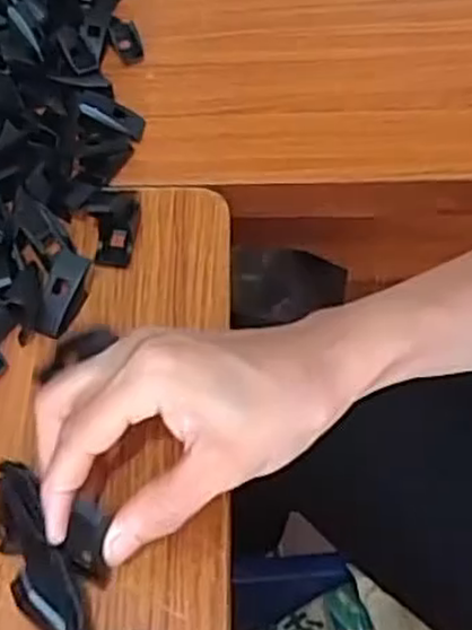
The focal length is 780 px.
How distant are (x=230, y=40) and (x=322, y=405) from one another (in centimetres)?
29.0

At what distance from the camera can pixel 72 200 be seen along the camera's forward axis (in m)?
0.403

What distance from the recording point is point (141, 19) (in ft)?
1.666

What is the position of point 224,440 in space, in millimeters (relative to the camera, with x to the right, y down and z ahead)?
(-5, 44, 297)

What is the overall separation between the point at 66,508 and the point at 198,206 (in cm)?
17.9

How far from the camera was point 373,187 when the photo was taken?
0.437 m

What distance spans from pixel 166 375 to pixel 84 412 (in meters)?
0.036

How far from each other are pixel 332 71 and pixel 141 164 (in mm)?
137

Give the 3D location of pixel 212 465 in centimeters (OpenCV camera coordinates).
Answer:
(-0.9, 5.3, 29.8)

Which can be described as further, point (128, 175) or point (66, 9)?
point (66, 9)

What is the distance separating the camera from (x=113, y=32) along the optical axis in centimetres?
49.2

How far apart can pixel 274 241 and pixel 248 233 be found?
0.89 inches

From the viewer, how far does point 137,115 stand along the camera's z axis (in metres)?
0.452

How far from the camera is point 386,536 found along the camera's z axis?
52.0cm

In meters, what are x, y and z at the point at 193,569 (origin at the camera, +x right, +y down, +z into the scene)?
(-0.018, 0.098, 0.330)

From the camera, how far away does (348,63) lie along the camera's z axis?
48.5 cm

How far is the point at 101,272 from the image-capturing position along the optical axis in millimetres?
396

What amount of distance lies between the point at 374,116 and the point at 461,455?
216 millimetres

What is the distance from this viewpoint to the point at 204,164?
17.42 inches
